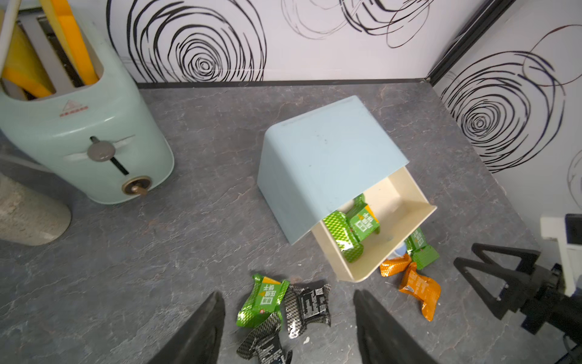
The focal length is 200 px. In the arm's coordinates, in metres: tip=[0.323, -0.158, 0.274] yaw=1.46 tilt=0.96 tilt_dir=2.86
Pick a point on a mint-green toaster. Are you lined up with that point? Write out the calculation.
Mint-green toaster: pixel (95, 126)
Where the gripper would land if it went straight down: (252, 296)
Gap right in the image ≈ -0.190 m
Gap up in the image ≈ 0.155 m
Image right, in the arm's axes = (cos(yaw), sin(yaw)) = (cos(1.46), sin(1.46)) = (0.111, 0.994)
Image up, in the arm's axes = (-sin(yaw), cos(yaw)) = (-0.994, 0.111)
Move = gap right × image right + gap up × image up = -0.190 × (0.111, 0.994) + 0.155 × (-0.994, 0.111) = (-0.175, -0.172) m
Target = tip + move = (0.323, -0.158) + (-0.175, -0.172) = (0.148, -0.330) m
Length of the move = √((-0.175)² + (-0.172)²) = 0.245 m
Lined up (within 0.02 m)? 0.245 ≥ 0.02, so no
